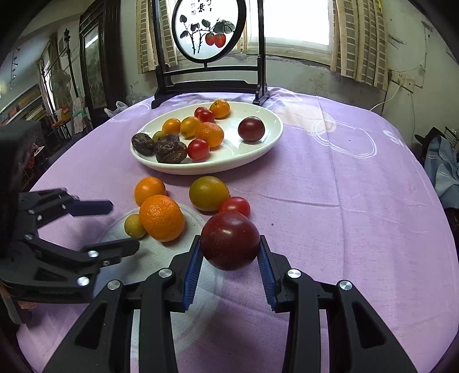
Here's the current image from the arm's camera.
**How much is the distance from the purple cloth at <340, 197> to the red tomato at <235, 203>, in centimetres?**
Around 13.5cm.

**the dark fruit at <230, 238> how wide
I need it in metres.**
Looks like 0.036m.

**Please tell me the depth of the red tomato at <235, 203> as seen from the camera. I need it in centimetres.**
That's 16.5cm.

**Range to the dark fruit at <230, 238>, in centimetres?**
The dark fruit at <230, 238> sits about 9.6cm away.

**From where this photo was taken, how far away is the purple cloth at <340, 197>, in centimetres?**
It's 19.0cm away.

